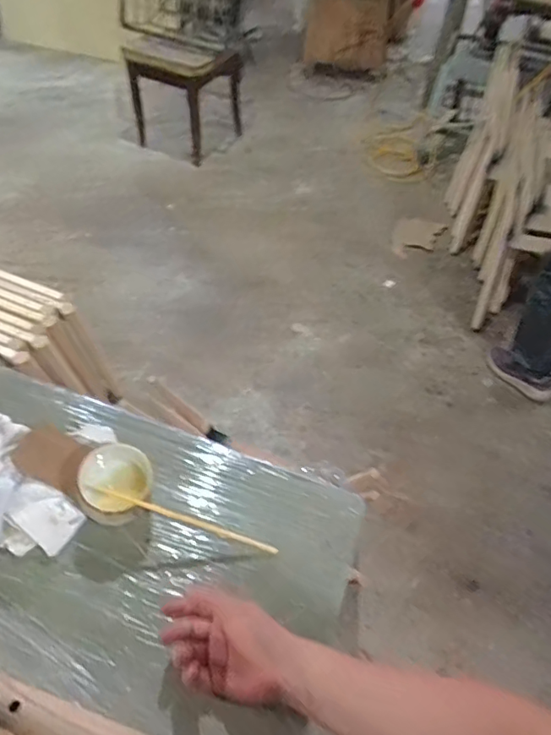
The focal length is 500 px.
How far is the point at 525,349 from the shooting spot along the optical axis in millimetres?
1754

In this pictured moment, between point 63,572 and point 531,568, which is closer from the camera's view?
point 63,572

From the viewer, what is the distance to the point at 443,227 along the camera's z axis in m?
2.250

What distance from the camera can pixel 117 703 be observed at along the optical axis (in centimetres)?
47.0

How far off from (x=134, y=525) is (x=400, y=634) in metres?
0.972

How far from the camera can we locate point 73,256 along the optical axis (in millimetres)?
1977

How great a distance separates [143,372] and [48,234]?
102.3 cm

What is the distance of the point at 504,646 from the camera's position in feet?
4.167

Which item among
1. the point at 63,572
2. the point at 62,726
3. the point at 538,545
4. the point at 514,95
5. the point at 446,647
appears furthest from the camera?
the point at 514,95

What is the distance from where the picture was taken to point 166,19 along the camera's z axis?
92.20 inches

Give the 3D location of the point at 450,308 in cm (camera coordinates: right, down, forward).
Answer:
(70.6, -23.6, 201.8)

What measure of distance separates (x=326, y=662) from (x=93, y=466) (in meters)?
0.315

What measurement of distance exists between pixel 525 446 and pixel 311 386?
2.404 feet

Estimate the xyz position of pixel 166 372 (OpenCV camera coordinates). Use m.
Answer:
(-0.387, 0.017, 1.788)

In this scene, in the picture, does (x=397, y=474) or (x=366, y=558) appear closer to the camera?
(x=366, y=558)

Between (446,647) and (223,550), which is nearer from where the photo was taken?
(223,550)

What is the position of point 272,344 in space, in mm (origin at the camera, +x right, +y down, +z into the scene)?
(-11, -85, 1833)

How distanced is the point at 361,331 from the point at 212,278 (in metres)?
0.635

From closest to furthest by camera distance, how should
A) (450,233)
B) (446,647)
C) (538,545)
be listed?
1. (446,647)
2. (538,545)
3. (450,233)

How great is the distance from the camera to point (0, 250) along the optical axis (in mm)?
2125

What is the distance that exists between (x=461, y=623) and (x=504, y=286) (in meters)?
1.301

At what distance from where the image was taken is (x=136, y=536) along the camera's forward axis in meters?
0.567

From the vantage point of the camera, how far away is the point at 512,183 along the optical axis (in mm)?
1821
